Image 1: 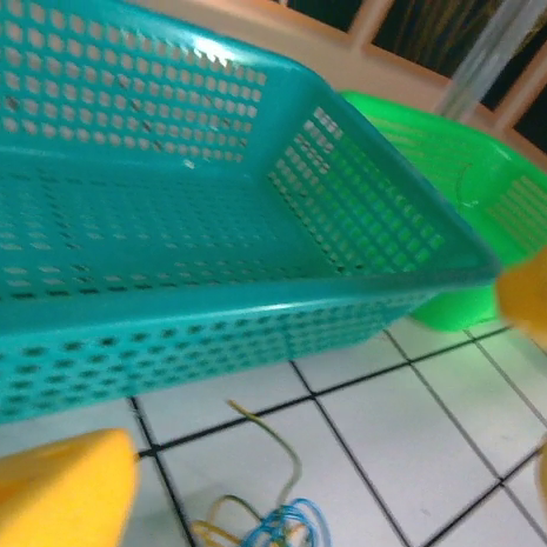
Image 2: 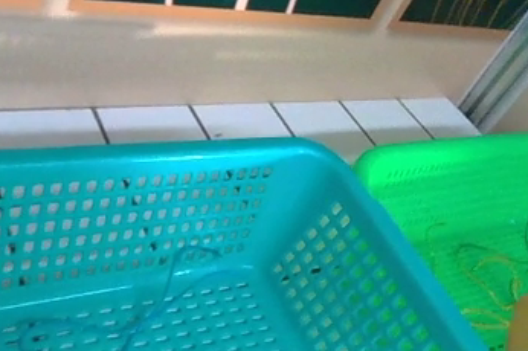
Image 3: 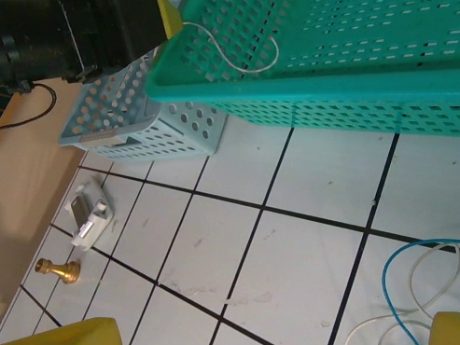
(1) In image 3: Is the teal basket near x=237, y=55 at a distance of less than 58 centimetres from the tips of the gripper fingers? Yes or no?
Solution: yes
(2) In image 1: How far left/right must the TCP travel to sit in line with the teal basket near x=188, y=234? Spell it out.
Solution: ten centimetres left
